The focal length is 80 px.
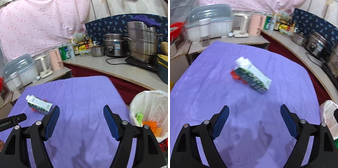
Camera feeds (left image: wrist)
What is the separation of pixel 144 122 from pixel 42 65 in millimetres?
969

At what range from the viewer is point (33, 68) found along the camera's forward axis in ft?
2.231

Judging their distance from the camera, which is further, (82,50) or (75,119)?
(82,50)

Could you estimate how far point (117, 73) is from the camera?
47.2cm

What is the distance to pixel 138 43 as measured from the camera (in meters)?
0.413

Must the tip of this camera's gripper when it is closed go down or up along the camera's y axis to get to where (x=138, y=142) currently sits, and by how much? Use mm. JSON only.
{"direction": "down", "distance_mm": 17}

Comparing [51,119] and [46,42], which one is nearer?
[51,119]

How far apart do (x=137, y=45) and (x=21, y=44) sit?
1.129 metres

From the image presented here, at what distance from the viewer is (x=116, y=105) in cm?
31.7

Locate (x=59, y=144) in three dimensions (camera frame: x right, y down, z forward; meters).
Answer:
(-0.080, 0.197, 0.199)

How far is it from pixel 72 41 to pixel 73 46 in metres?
0.142

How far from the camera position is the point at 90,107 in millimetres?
325

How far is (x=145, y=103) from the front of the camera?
0.318 metres

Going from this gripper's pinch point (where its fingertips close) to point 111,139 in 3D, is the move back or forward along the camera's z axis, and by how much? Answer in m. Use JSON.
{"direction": "forward", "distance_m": 0.067}

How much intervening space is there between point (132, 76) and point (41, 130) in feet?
1.634

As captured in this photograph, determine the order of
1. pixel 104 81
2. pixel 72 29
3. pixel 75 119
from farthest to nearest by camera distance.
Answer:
pixel 72 29
pixel 104 81
pixel 75 119

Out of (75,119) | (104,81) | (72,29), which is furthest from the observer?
(72,29)

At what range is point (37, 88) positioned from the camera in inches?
20.22

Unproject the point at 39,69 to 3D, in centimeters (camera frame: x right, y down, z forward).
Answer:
(-50.0, -16.2, 79.3)

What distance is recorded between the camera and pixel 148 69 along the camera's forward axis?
45.3cm

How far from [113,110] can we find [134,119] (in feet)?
0.323

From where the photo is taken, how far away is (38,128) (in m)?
0.061

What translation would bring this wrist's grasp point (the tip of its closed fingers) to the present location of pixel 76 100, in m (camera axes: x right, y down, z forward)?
(-0.031, 0.037, 0.243)

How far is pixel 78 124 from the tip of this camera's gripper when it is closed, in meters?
0.172

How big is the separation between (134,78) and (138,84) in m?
0.045

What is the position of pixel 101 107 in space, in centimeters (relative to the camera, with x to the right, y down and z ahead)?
(7.5, 9.5, 31.9)

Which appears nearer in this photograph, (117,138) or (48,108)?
(117,138)
